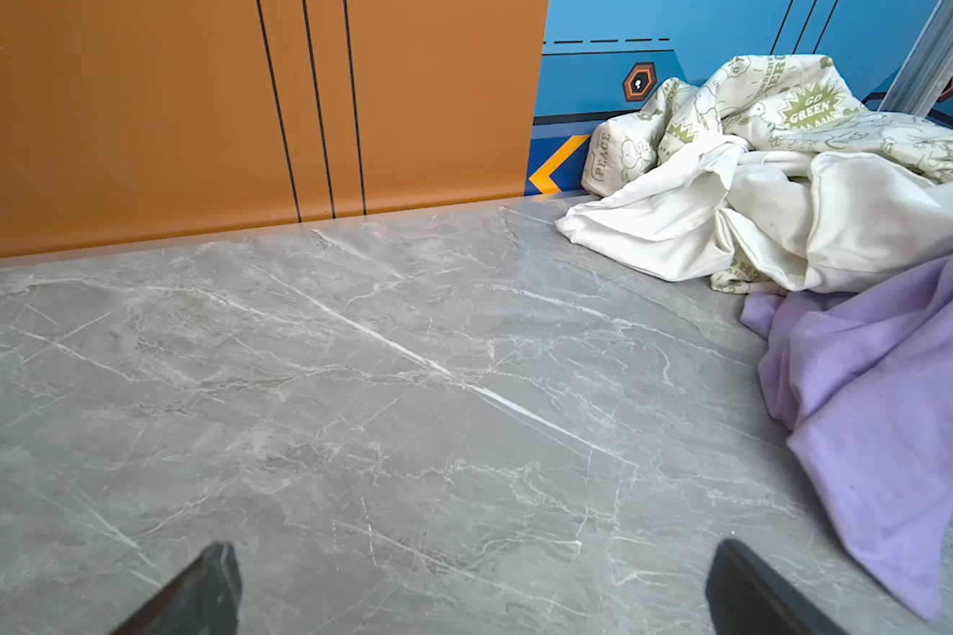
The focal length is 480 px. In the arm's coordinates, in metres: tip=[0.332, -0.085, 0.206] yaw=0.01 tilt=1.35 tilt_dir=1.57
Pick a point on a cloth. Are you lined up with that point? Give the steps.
Cloth: pixel (914, 377)
Going straight down, the gripper lands: below the image
Error right in the image ≈ 0.276 m
Error up in the image ≈ 0.154 m
Image right, in the arm's axes = (cos(yaw), sin(yaw)) = (cos(0.01), sin(0.01)) = (1.000, 0.010)
Image up, in the arm's axes = (-sin(yaw), cos(yaw)) = (-0.010, 1.000)
Move = error right · image right + error up · image up = 0.276 · (1.000, 0.010) + 0.154 · (-0.010, 1.000) = (0.274, 0.157) m
New position = tip + move = (0.332, -0.085) + (0.274, 0.157) = (0.606, 0.072) m
Distance to move = √(0.274² + 0.157²) = 0.316 m
Lined up (within 0.02 m)? 0.316 ≥ 0.02, so no
